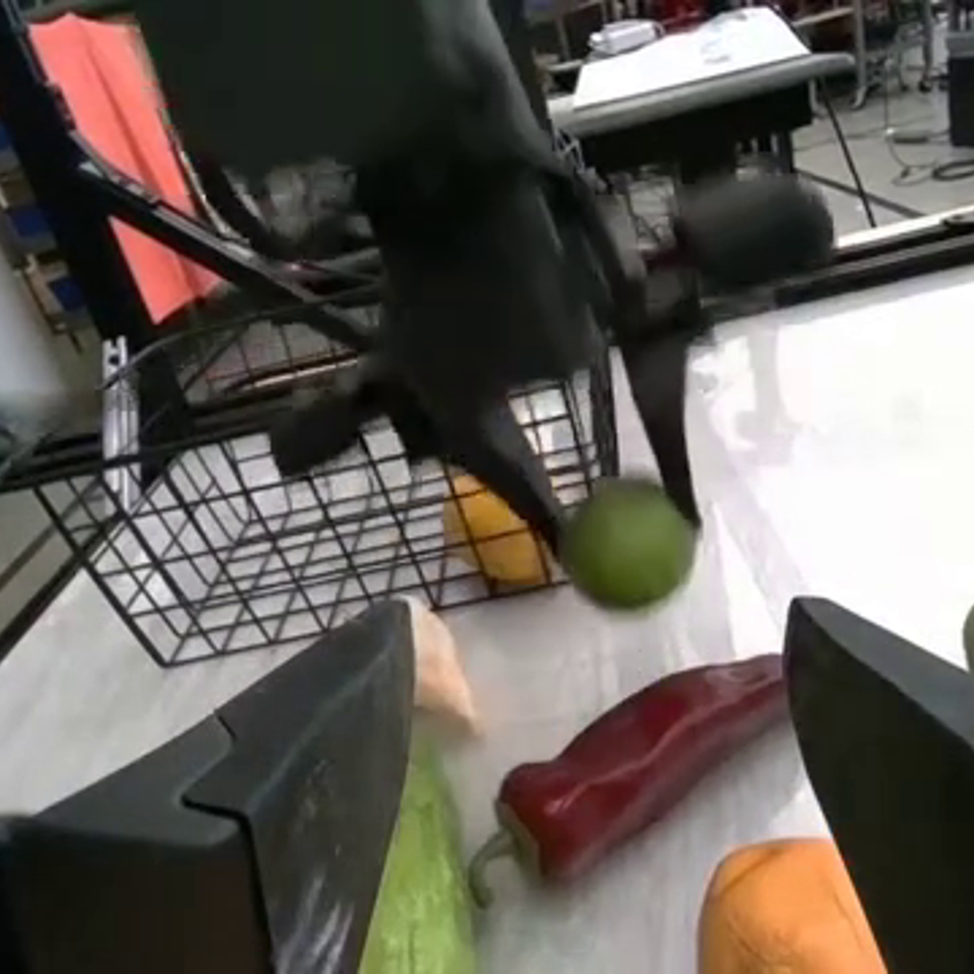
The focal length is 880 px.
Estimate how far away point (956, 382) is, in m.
0.513
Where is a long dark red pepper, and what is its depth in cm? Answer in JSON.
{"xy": [631, 764], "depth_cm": 26.9}
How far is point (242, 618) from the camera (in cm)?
46.7
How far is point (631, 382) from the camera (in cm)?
27.5
